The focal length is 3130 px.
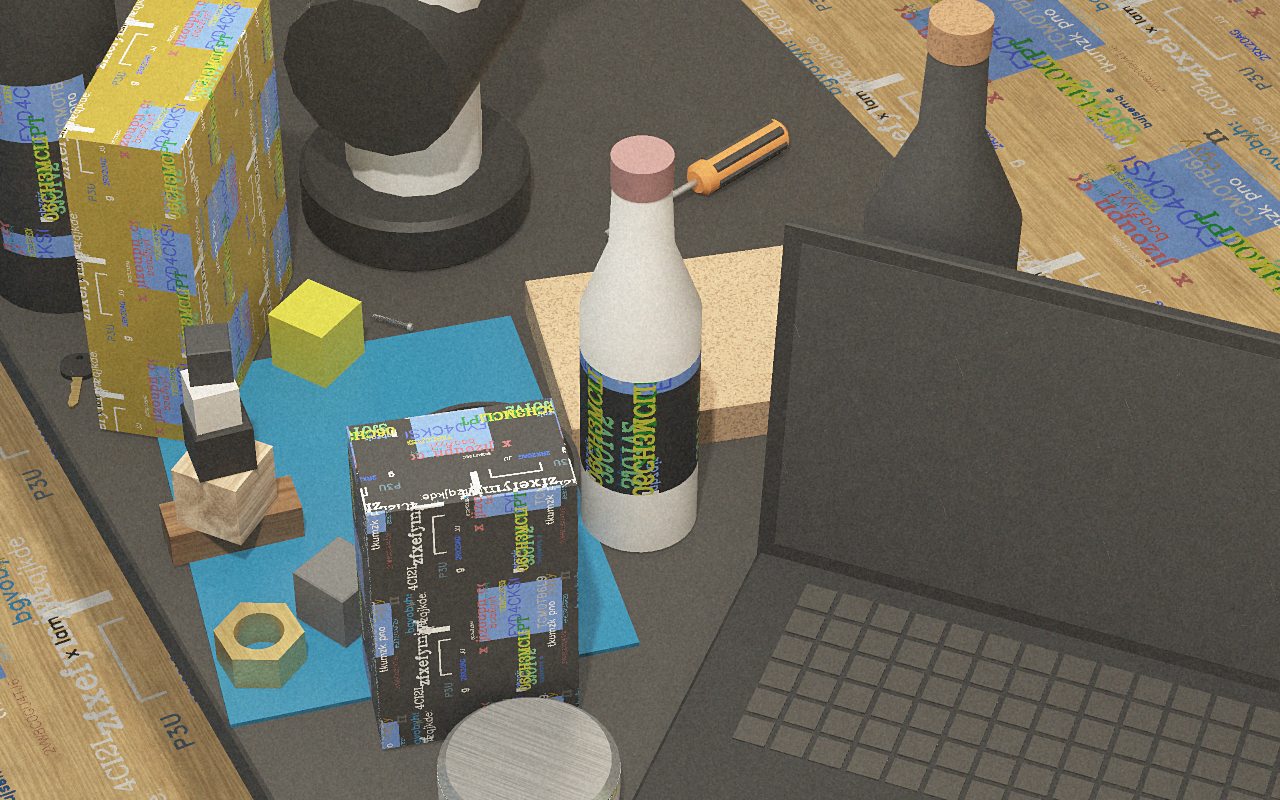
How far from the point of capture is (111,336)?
1.62 meters

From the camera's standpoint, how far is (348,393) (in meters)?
1.69

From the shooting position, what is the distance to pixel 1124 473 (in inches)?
58.11

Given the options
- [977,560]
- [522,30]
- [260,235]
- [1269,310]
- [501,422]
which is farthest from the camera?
[1269,310]

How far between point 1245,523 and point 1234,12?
169.1 centimetres

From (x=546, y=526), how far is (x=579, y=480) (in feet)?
0.72

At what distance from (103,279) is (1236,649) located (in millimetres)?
594

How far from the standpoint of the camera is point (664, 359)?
1514mm

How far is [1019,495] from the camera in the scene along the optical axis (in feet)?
4.94

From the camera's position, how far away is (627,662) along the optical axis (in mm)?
1543

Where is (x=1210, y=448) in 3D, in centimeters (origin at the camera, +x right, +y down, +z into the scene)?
(26.4, 2.2, 145.1)

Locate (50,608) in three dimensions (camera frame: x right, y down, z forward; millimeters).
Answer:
(-461, 163, 2450)

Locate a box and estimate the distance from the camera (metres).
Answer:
[464, 564], 1.425 metres

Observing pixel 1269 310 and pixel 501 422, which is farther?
pixel 1269 310

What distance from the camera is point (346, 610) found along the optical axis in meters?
1.53

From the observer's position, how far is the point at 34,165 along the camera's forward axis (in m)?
1.67

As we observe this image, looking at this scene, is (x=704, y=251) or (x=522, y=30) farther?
(x=522, y=30)

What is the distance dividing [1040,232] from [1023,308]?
1.38 metres
